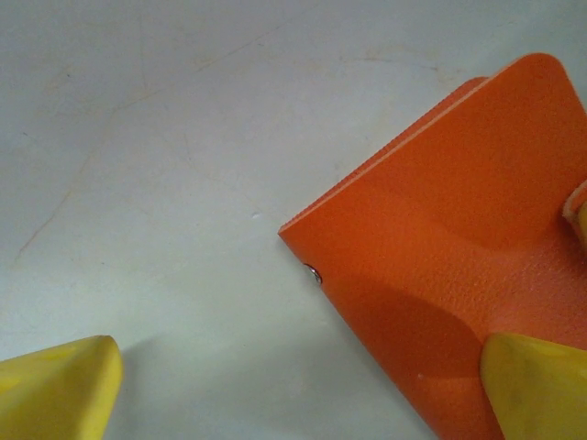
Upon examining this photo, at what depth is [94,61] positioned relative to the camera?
9.8 cm

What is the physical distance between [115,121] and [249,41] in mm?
43

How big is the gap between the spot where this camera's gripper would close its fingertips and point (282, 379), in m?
0.019

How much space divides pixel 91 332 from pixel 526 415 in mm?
114

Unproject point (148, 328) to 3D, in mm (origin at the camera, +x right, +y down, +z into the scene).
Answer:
(-43, 32, 106)

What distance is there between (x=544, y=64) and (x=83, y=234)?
0.410 ft

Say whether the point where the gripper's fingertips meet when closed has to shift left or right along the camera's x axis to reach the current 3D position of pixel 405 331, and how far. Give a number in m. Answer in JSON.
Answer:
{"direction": "right", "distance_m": 0.027}

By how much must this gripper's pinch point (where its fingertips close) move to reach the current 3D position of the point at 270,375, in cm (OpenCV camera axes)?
(-0.9, 1.1, 1.3)

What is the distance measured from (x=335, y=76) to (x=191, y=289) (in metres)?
0.072

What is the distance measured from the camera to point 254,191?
0.100 metres

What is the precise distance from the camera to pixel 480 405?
9.4 centimetres

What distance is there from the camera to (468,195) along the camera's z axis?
0.085m

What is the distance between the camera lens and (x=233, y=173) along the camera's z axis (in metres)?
0.100

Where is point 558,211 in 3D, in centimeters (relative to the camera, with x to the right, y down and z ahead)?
(6.3, -0.2, 8.6)

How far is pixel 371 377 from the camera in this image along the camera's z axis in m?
0.106

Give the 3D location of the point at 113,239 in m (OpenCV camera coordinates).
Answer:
(-0.052, 0.006, 0.103)

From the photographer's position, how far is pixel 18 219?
4.06 inches

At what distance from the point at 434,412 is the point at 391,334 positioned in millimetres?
25

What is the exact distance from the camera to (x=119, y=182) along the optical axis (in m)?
0.101

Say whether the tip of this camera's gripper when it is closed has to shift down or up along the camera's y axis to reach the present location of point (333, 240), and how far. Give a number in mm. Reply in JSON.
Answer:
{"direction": "up", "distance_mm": 30}

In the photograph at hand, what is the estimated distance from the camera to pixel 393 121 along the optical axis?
0.319 ft

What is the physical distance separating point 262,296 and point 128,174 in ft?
0.168
